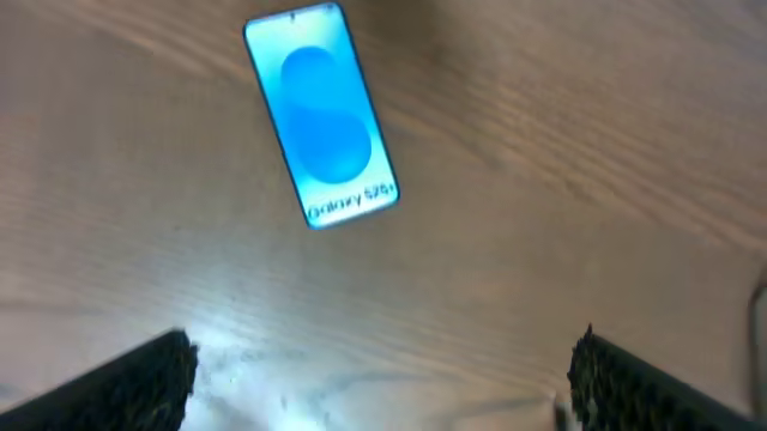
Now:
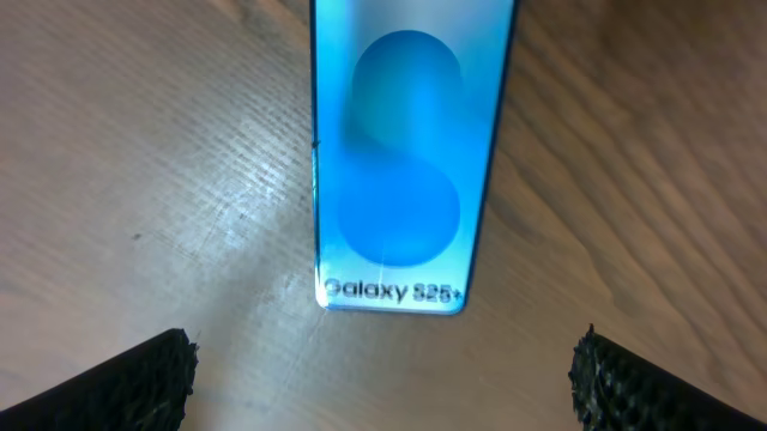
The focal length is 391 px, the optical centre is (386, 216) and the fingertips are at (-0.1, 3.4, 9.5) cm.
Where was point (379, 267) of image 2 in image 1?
[337, 185]
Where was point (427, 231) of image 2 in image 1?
[355, 150]
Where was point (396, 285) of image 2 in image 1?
[352, 195]
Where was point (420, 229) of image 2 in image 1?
[350, 150]
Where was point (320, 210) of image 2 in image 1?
[289, 163]
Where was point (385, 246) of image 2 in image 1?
[336, 169]
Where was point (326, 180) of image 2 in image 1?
[288, 141]
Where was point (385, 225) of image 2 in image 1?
[330, 156]
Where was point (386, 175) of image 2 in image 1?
[319, 125]
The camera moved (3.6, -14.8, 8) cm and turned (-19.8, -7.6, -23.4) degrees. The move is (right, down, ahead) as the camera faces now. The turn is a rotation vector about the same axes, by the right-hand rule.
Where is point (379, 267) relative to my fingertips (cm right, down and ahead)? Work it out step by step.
In image 1: (337, 185)
Lens distortion: small
With the camera's turn undone = (337, 185) rotated by (19.8, 7.6, 23.4) degrees = (433, 35)
Shift in y = 35 - 267 = -232 px
Pixels from centre = 35 - 216 = -181 px
Depth = (focal length · move down - pixels from centre · move ahead) / shift = (391 · (-14.8) - (-181) · 8) / (-232) = (-5786.8 - (-1448)) / (-232) = -4338.8 / (-232) = 18.7 cm
Right of the camera = (x - centre x) · depth / focal length = (379 - 386) · 18.7 / 391 = -0.3 cm
Down from the camera = (y - centre y) · depth / focal length = (267 - 216) · 18.7 / 391 = 2.4 cm
From the fingertips = (right, down, depth) - fingertips = (-0.3, 2.4, 18.7) - (-0.1, 3.4, 9.5) = (-0.2, -1.0, 9.2) cm
Between the fingers? no
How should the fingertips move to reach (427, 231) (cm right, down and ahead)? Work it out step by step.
In image 1: (355, 150)
Lens distortion: small
With the camera's turn undone = (355, 150) rotated by (19.8, 7.6, 23.4) degrees = (468, 2)
Shift in y = 2 - 231 = -229 px
Pixels from centre = 2 - 216 = -214 px
Depth = (focal length · move down - pixels from centre · move ahead) / shift = (391 · (-14.8) - (-214) · 8) / (-229) = (-5786.8 - (-1712)) / (-229) = -4074.8 / (-229) = 17.8 cm
Right of the camera = (x - centre x) · depth / focal length = (427 - 386) · 17.8 / 391 = 1.9 cm
Down from the camera = (y - centre y) · depth / focal length = (231 - 216) · 17.8 / 391 = 0.7 cm
From the fingertips = (right, down, depth) - fingertips = (1.9, 0.7, 17.8) - (-0.1, 3.4, 9.5) = (2.0, -2.7, 8.3) cm
Between the fingers? no
